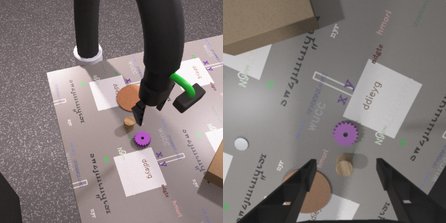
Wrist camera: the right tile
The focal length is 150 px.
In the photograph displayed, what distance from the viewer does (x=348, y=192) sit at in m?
0.289

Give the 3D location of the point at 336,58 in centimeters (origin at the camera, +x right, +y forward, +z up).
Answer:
(0.3, 24.7, 8.8)

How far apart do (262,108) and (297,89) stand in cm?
7.1

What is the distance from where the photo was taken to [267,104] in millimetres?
268

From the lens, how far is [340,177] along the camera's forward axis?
284mm

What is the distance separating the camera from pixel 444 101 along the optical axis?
248 millimetres

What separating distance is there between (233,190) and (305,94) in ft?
0.760

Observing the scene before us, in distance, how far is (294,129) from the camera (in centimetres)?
27.3

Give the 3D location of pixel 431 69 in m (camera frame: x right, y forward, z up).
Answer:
(0.164, 0.240, 0.072)

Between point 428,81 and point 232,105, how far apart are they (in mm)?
340

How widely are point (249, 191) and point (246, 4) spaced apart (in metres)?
0.310

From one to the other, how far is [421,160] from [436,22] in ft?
0.791

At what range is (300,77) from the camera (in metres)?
0.256

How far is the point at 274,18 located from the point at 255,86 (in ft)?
0.377

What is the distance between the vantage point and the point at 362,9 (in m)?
0.232

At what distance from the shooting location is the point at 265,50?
25.2 centimetres

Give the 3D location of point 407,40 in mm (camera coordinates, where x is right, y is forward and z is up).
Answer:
(120, 235, 116)

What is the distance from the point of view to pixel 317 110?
0.264 meters
